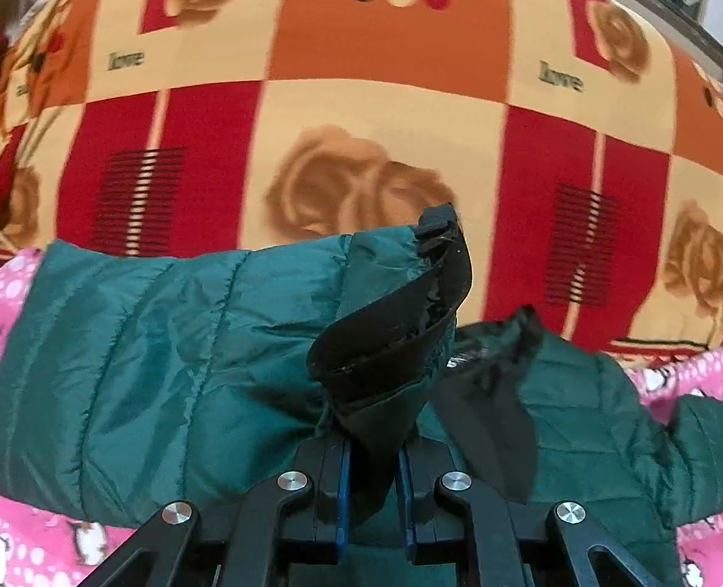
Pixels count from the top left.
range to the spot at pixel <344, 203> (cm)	36
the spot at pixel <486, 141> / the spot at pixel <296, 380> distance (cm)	31
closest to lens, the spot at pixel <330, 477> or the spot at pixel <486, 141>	spot at pixel <330, 477>
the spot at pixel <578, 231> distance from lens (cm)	38
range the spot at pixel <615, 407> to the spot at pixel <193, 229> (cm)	49
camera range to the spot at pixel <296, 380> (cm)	18
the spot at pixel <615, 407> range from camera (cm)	32
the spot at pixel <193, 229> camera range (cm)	37
